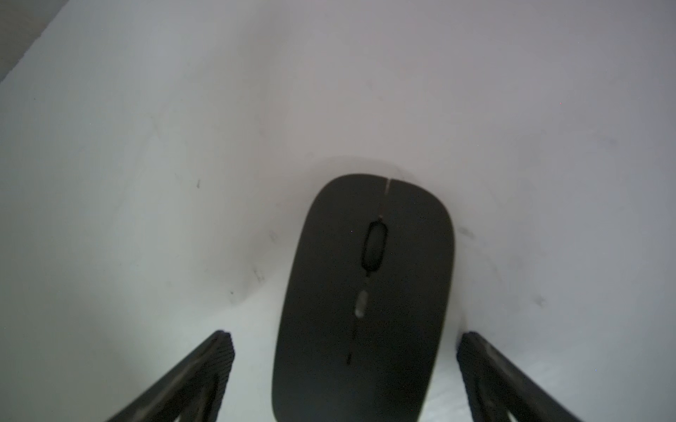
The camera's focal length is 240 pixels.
- 3D distance between the spot at (193, 216) and the spot at (423, 84): 4.7 inches
- the spot at (397, 172) depth value: 3.9 inches
- the spot at (271, 249) depth estimate: 4.3 inches
- the spot at (67, 319) range from camera: 5.2 inches
- the spot at (423, 84) camera distance: 3.7 inches
- depth reading for the spot at (246, 83): 4.3 inches
